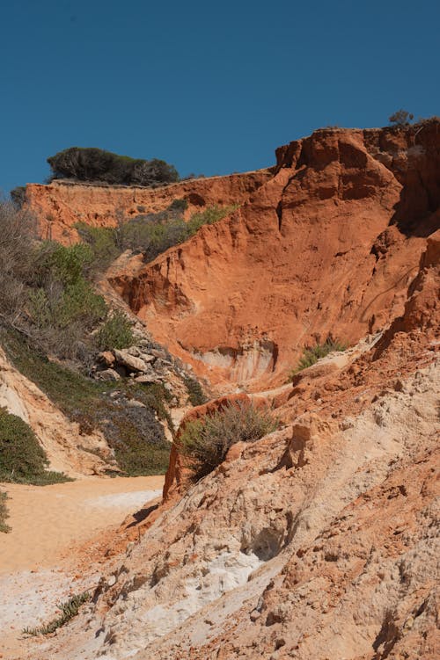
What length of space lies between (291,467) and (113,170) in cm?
5079

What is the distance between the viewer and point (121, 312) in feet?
86.2

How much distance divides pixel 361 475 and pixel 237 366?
74.1 ft

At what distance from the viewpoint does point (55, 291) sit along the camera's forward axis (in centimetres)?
2441

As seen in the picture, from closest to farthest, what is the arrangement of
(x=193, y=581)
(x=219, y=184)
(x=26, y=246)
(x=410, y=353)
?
(x=193, y=581) < (x=410, y=353) < (x=26, y=246) < (x=219, y=184)

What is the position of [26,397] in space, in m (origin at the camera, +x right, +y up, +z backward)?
(-4.31, -1.51, -17.89)

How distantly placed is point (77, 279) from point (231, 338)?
5699mm

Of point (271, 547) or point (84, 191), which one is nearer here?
point (271, 547)

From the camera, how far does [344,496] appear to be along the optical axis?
16.1ft

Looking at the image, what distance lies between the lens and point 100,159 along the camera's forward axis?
179 feet

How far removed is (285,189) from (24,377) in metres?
15.6

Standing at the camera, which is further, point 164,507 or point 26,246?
point 26,246

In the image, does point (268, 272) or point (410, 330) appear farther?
point (268, 272)

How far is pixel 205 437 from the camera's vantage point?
896 centimetres

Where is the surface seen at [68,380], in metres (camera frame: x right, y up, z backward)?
(-3.88, -1.30, -20.48)

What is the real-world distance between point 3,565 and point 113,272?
25.6 m

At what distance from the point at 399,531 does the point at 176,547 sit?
227 centimetres

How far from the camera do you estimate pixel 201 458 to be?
30.0 feet

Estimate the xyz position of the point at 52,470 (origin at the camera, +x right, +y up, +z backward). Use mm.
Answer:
(-3385, -2843, -16188)

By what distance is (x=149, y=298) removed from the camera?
3127 centimetres

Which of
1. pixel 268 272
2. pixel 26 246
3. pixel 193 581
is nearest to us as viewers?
pixel 193 581

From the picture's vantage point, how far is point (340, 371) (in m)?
8.62

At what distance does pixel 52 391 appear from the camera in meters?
19.3
